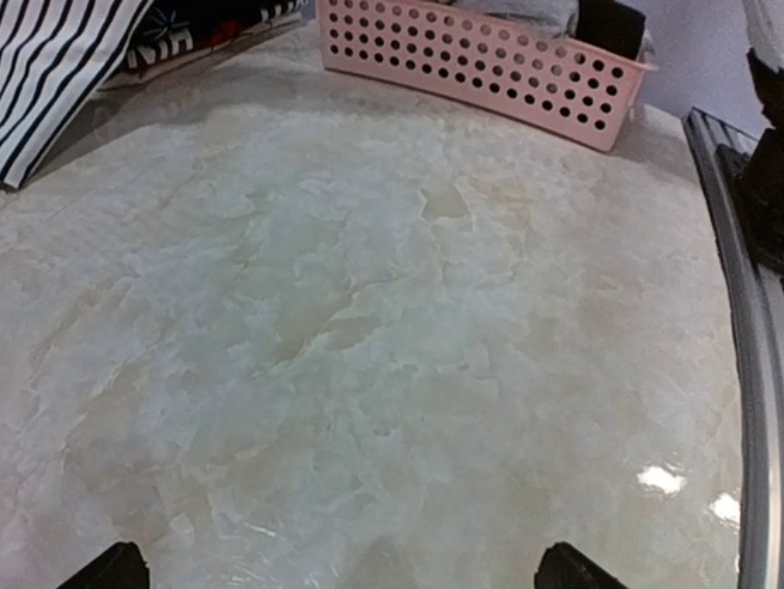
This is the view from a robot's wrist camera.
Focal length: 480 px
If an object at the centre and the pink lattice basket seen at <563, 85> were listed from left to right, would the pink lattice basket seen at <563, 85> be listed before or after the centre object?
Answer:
After
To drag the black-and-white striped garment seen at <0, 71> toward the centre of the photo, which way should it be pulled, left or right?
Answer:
Right
